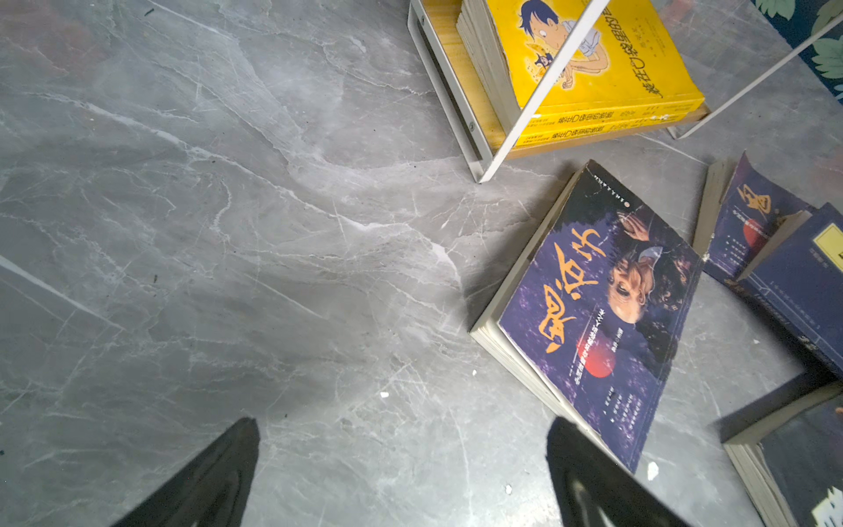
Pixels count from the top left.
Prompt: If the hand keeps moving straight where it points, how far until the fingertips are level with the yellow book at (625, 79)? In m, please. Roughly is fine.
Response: Around 0.25 meters to go.

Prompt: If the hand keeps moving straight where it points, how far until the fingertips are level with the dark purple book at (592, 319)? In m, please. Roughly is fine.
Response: Around 0.13 meters to go.

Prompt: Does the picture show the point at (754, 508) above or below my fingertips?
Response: The point at (754, 508) appears below the fingertips in the picture.

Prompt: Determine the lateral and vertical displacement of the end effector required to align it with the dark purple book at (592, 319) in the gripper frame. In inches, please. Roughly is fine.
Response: Shift 6 inches right and 2 inches down.

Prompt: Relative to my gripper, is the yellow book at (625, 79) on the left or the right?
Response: Right, as far as I can tell.

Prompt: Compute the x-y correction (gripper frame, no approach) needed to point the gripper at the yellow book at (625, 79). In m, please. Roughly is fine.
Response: You'd move 0.21 meters right and 0.11 meters up.

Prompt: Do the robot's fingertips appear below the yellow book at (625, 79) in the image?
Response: Yes.

